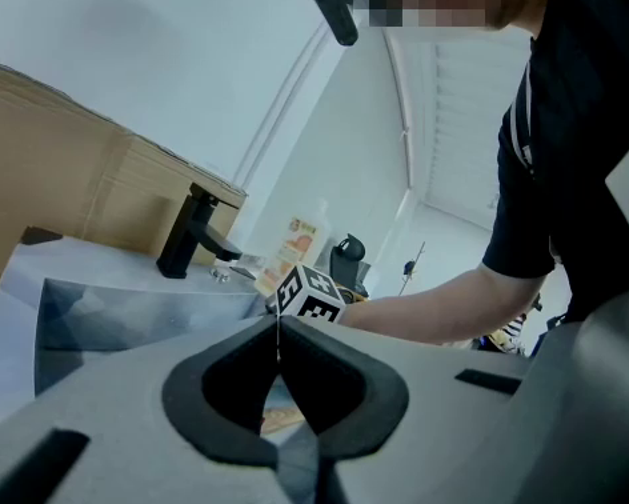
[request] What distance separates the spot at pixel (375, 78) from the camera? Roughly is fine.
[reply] 128 cm
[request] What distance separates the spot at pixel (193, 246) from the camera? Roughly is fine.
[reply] 31 cm
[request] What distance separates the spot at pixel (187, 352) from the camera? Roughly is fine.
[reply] 7 cm
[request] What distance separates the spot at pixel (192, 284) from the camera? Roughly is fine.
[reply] 33 cm
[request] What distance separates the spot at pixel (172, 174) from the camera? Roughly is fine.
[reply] 30 cm
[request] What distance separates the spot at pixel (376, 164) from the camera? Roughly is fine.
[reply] 194 cm
